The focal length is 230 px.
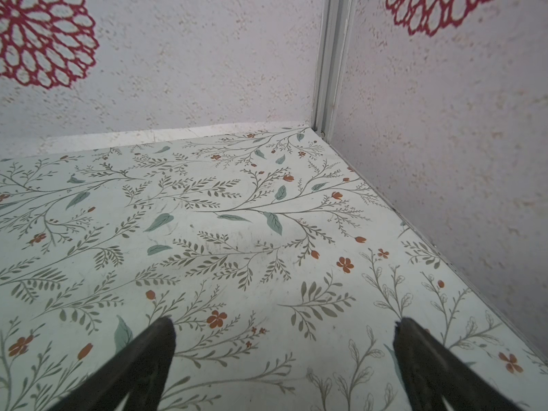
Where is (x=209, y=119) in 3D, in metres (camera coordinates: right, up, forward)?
(-0.127, 0.161, 0.460)

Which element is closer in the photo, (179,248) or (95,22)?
(179,248)

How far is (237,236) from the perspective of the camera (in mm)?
256

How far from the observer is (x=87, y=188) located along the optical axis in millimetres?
314

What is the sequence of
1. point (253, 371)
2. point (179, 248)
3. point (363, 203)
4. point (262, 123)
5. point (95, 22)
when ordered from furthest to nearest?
point (262, 123) → point (95, 22) → point (363, 203) → point (179, 248) → point (253, 371)

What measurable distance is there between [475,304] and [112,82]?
552mm

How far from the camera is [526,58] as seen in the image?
0.612 feet

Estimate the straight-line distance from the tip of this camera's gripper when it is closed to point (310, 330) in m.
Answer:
0.10

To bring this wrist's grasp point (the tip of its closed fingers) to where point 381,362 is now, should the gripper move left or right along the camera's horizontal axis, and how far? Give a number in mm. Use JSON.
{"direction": "right", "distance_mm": 75}

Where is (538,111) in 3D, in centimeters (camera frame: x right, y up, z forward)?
(23.1, 7.7, 18.6)

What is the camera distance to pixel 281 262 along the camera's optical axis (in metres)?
0.23

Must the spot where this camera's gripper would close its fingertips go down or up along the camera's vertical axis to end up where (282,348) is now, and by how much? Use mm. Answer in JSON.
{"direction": "down", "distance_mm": 53}

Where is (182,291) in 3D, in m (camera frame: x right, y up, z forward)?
(-0.081, -0.071, 0.210)

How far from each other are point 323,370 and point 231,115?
431mm

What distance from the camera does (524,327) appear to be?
22.4 cm

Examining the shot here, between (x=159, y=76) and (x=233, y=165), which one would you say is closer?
(x=233, y=165)

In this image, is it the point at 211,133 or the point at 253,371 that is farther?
the point at 211,133

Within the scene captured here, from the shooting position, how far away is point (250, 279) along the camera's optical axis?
0.716 ft

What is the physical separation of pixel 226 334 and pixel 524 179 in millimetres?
298

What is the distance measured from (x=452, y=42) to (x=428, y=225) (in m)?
0.21

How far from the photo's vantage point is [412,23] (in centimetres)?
28.2

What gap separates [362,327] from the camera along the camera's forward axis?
0.611 feet

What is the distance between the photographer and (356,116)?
419 mm

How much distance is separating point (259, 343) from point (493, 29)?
34.0 centimetres

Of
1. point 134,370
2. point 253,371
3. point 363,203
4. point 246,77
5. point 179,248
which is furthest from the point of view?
point 246,77

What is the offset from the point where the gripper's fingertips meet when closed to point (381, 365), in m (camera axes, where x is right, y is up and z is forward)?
(0.075, -0.062, 0.072)

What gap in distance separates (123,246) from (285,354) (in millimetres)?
189
